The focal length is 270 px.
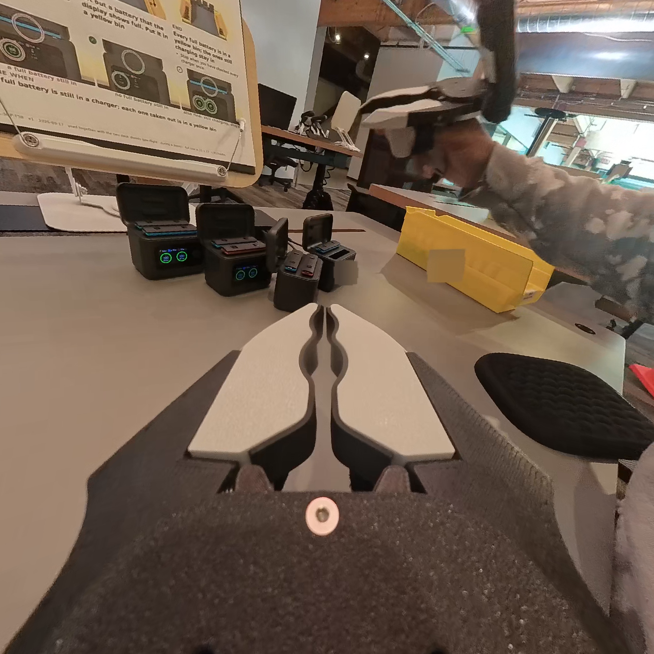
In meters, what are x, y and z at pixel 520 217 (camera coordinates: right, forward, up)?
(0.254, 0.360, 0.144)

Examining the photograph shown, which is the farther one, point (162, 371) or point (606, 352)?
point (606, 352)

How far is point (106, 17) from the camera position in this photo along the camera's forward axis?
12.00 inches

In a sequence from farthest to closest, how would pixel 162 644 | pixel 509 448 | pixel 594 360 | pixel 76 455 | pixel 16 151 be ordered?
pixel 594 360 → pixel 16 151 → pixel 76 455 → pixel 509 448 → pixel 162 644

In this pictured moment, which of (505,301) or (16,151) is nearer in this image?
(16,151)

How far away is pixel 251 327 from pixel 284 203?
12.809 ft

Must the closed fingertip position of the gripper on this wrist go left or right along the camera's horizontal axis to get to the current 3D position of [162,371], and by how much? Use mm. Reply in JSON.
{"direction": "left", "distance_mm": 130}

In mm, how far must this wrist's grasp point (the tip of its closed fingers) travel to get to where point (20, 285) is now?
313

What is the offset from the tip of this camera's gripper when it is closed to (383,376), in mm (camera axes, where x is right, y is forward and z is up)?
(19, -58, -25)

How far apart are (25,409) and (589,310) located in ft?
3.02

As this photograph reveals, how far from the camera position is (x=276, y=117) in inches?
80.19

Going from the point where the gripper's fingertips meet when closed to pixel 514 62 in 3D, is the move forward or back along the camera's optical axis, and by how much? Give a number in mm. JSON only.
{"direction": "forward", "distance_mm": 160}

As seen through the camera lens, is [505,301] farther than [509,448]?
Yes

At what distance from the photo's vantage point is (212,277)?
0.32m

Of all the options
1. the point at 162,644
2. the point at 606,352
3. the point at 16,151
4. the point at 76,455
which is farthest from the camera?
the point at 606,352

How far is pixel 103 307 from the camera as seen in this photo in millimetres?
264

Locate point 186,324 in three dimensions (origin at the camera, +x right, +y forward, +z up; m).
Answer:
(-0.140, 0.273, 0.003)

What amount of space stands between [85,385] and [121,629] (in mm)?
214

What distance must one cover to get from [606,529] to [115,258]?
1.763ft

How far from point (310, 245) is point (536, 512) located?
387 mm

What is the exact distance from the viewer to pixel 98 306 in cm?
26.2

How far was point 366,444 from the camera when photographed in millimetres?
66

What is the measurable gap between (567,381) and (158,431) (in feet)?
1.35

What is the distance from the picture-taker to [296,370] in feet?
0.28

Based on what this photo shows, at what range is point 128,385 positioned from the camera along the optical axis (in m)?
0.20

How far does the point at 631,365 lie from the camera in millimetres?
1894

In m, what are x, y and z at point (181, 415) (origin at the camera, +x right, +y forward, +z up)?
(-0.038, 0.071, -0.023)
